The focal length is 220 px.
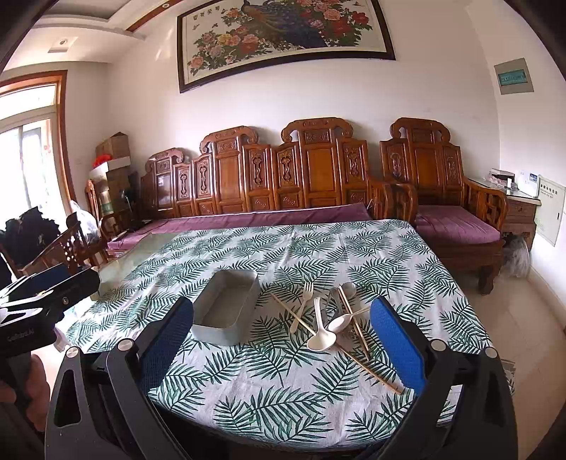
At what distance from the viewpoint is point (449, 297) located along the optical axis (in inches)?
15.91

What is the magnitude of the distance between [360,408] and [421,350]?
28.1 cm

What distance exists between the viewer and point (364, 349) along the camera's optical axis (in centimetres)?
34.4

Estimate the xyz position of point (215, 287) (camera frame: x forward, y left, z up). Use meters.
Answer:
(0.547, 0.175, -0.127)

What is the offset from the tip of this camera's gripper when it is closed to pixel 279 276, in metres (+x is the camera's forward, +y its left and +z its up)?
(0.480, 0.007, -0.070)

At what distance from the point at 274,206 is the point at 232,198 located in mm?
349

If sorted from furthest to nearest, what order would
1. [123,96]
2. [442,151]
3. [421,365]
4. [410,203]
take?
[123,96]
[442,151]
[410,203]
[421,365]

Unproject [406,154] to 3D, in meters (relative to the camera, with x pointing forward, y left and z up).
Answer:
(1.307, -0.904, 0.612)

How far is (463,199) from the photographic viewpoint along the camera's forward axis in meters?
1.198

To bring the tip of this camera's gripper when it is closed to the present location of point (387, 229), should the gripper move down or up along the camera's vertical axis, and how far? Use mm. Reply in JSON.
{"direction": "up", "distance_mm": 73}

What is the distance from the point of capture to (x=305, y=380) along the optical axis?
1.013ft

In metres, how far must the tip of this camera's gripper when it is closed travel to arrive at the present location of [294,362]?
0.287

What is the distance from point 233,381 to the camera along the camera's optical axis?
31.7 cm

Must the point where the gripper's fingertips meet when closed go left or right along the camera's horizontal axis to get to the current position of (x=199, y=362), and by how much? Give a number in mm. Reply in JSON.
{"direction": "left", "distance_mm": 164}

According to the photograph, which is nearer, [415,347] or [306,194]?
[415,347]

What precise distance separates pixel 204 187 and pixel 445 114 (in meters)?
2.109

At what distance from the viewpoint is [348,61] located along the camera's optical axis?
1181 mm

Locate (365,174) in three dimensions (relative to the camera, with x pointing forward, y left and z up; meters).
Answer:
(1.420, -0.591, 0.459)

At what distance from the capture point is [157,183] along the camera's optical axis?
1834 mm

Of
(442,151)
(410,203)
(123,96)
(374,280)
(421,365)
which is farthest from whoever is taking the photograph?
(123,96)

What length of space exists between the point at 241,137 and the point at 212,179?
42.4cm

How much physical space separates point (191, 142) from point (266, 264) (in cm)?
155.8

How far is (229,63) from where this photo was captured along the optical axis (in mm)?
1328

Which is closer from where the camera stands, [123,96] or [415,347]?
[415,347]

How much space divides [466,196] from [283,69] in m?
1.696

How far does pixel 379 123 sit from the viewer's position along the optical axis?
133.1 centimetres

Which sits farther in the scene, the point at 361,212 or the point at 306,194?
the point at 306,194
